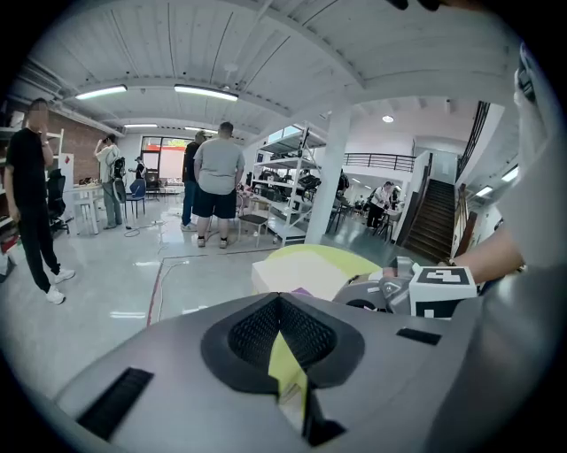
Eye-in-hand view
Q: How far away from the viewer does the spot at (376,143) sit?
A: 3.12 meters
B: 18.79 meters
C: 10.33 meters
D: 5.68 meters
A: D
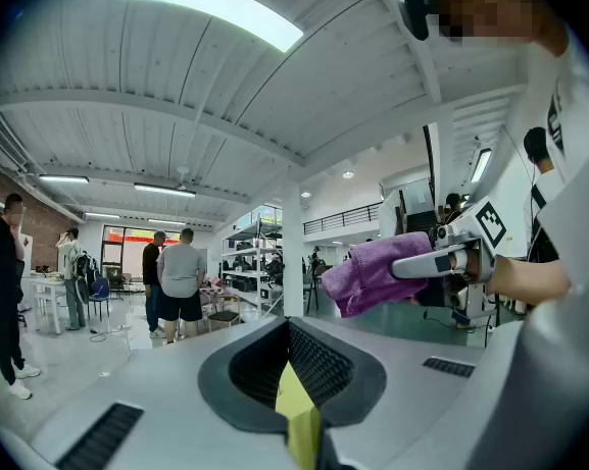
Q: How far away from the viewer does the spot at (418,227) sit?
A: 5.84 meters
B: 2.70 meters
A: A
